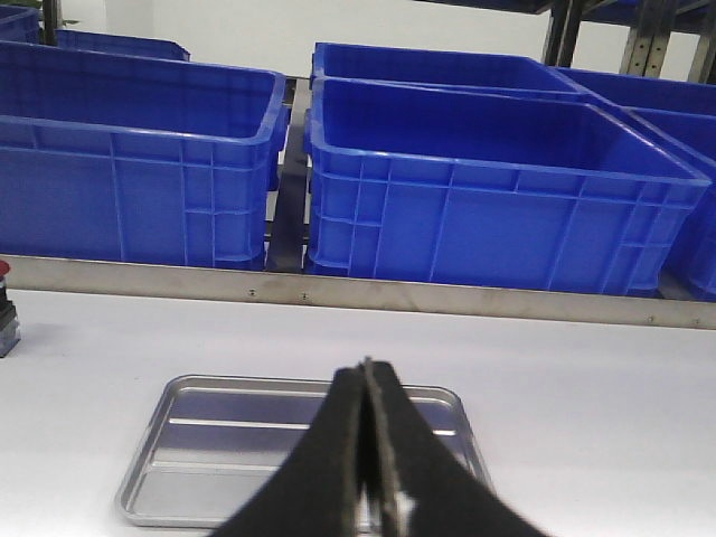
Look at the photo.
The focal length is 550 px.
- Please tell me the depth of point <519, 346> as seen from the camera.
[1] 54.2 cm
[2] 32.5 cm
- 1
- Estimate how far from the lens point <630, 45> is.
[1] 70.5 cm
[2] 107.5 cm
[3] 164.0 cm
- 2
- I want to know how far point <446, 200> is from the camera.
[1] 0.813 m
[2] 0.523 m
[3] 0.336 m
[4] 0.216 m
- 2
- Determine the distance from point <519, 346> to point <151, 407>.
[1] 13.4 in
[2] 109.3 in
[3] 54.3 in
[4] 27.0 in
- 1
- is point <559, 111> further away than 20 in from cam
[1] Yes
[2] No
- 1
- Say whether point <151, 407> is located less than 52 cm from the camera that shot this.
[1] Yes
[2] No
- 1
